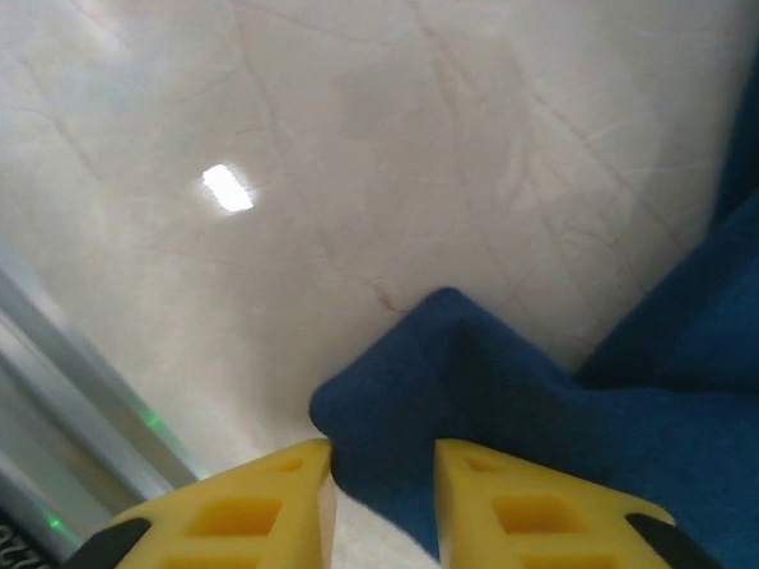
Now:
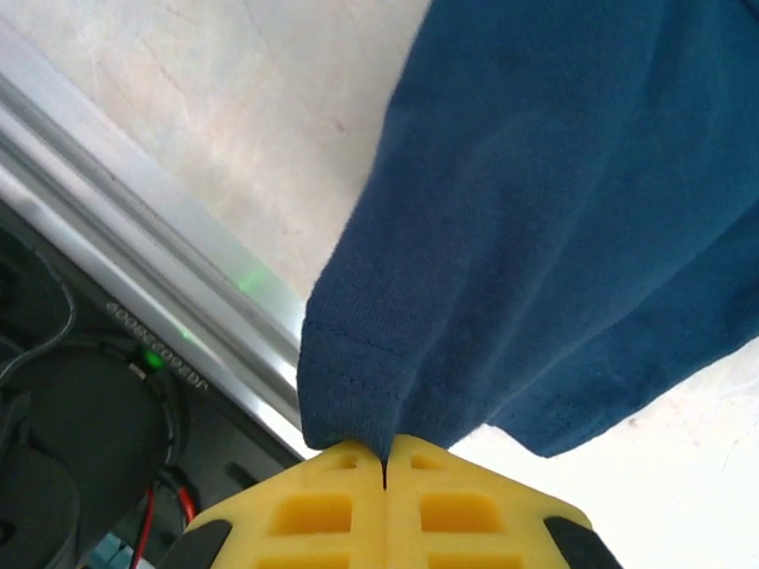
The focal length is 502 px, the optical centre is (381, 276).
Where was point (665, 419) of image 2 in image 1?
out of view
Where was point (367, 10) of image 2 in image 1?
[492, 90]
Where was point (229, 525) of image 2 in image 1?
on the gripper
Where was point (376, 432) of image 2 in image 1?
on the gripper
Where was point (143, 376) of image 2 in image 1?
moved
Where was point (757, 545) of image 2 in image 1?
out of view
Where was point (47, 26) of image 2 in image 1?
out of view
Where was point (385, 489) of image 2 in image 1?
on the gripper
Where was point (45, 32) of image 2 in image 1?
out of view
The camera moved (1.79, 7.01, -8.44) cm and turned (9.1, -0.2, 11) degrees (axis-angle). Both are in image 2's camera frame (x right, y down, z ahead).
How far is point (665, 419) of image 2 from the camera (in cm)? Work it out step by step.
In image 1: out of view, so can't triangulate
Depth by eye ≈ 18.6 cm
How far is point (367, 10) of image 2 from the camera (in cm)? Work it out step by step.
In image 1: (492, 90)
Lens distortion: small
Corrected for the turn = (492, 90) rotated by (-9.1, 0.2, -11) degrees = (460, 159)
Parallax in y = 159 − 10 = 149 px
Pixels from centre = 159 − 276 = -117 px
Depth = (focal length × move down − pixels from centre × move ahead) ÷ parallax = (502 × 7.01 − (-117) × (-8.44)) ÷ 149 = (3519.02 − 987.48) ÷ 149 = 2531.54 ÷ 149 = 17.0 cm
